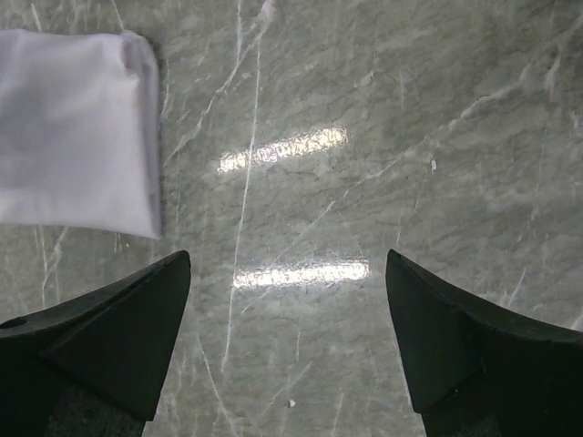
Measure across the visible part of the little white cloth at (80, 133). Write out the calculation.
True size ≈ 18.8 cm
Endpoints: (80, 35), (80, 226)
Size in the image = 226 − 35 = 191 px
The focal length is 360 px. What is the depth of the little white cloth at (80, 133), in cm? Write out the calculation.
Depth = focal length × true size / size in the image = 360 × 18.8 / 191 = 35.4 cm
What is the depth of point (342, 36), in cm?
27.7
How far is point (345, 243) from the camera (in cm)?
30.5
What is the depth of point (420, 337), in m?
0.10
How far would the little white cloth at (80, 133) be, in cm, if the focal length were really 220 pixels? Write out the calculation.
Depth = focal length × true size / size in the image = 220 × 18.8 / 191 = 21.7 cm
